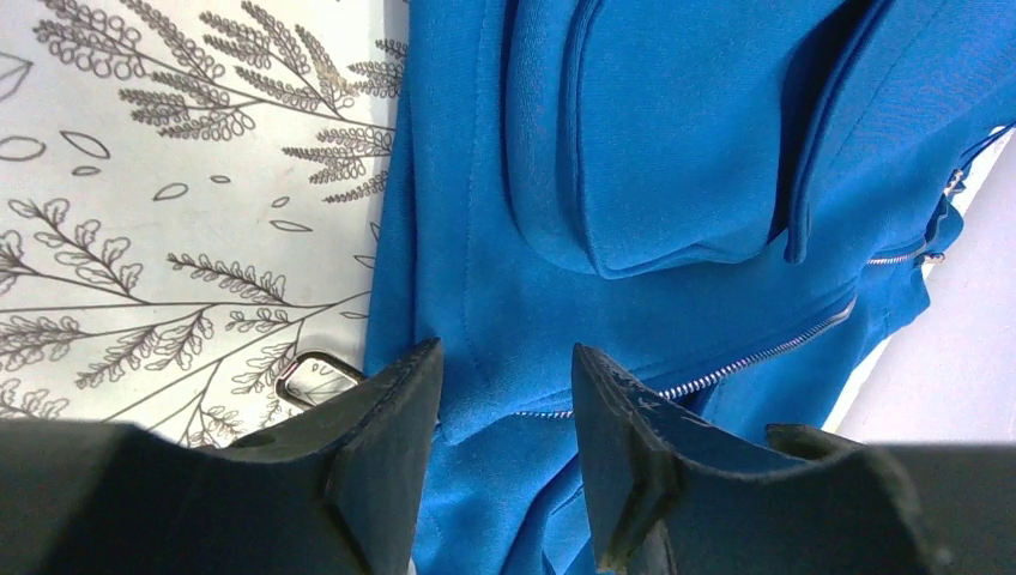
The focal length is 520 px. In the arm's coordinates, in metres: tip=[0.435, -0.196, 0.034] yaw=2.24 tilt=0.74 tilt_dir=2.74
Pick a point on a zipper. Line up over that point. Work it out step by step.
Zipper: pixel (767, 353)
Where the gripper would land: (489, 347)
Gap right in the image ~ 0.118 m
Gap up in the image ~ -0.039 m
Image right, in the arm's axes = (cos(yaw), sin(yaw)) = (cos(2.24), sin(2.24)) = (-0.620, 0.784)
Image up, in the arm's axes = (-sin(yaw), cos(yaw)) = (-0.784, -0.620)
Move = gap right * image right + gap up * image up = 0.118 * (-0.620, 0.784) + (-0.039) * (-0.784, -0.620) = (-0.043, 0.117) m
New position = tip + move = (0.435, -0.196) + (-0.043, 0.117) = (0.392, -0.079) m
Distance to move = sqrt((-0.043)**2 + 0.117**2) = 0.125 m
Already lined up (within 0.02 m)? 0.125 >= 0.02, so no
